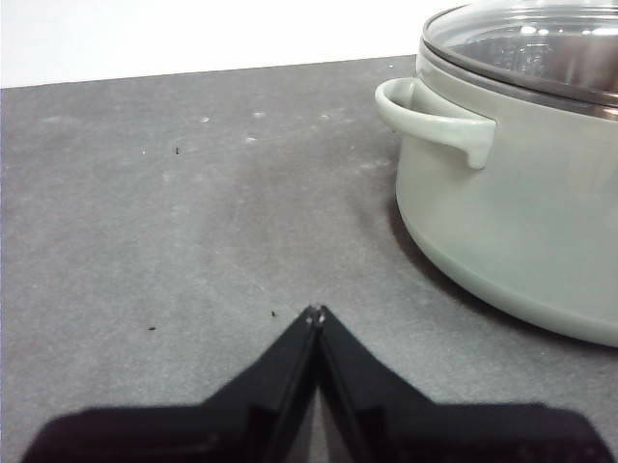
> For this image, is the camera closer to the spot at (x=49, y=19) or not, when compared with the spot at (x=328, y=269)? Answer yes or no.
No
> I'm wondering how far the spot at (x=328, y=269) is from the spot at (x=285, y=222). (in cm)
Approximately 6.7 cm
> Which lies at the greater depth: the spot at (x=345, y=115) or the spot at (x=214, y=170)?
The spot at (x=345, y=115)
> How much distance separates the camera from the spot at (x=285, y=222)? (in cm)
Approximately 35.1 cm
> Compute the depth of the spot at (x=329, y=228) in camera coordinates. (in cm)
Approximately 34.4 cm
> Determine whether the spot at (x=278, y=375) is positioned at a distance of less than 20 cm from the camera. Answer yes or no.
Yes
